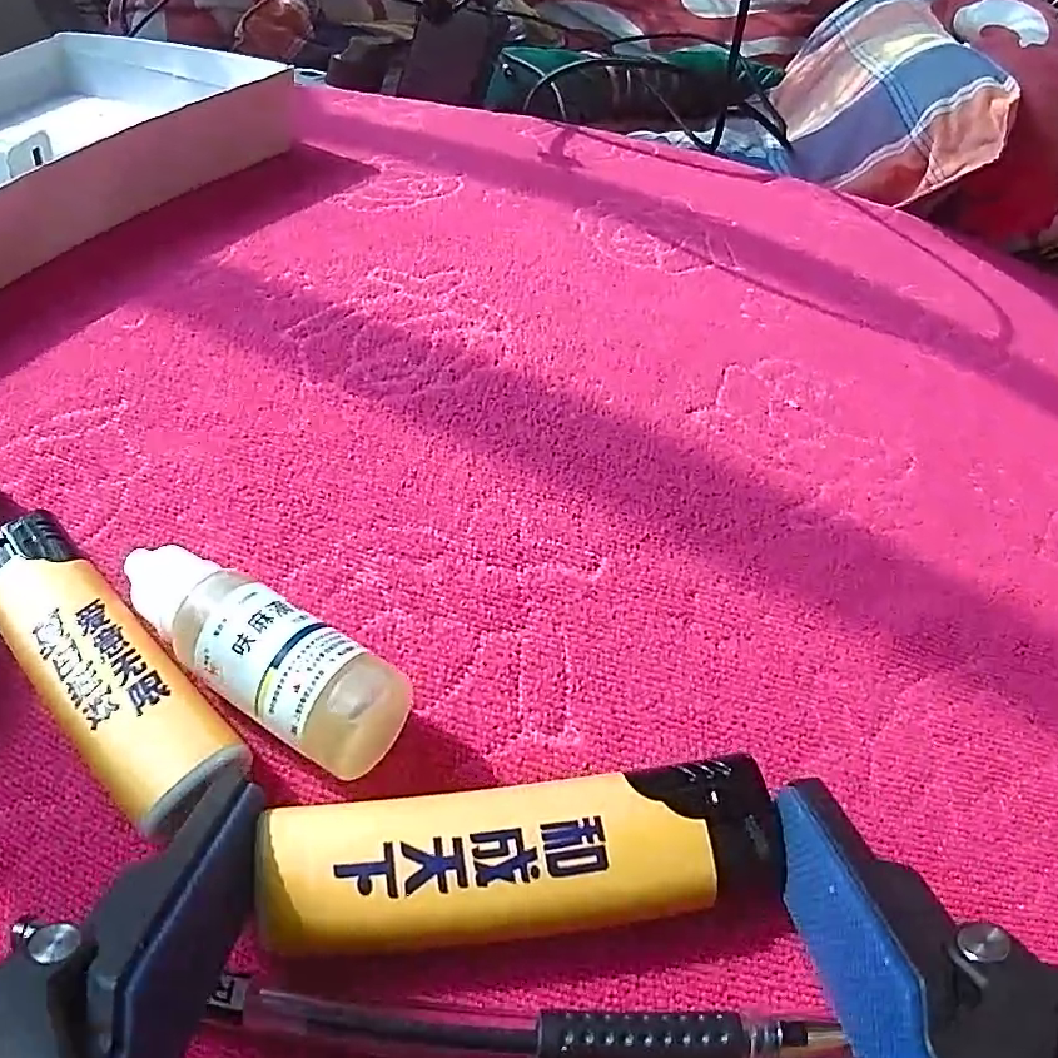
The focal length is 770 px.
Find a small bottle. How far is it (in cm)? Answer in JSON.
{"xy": [238, 637], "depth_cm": 11.8}
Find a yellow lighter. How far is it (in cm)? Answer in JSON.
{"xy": [627, 847], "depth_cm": 10.7}
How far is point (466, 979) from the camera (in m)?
0.105
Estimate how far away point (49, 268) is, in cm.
22.4
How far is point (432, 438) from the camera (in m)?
0.178
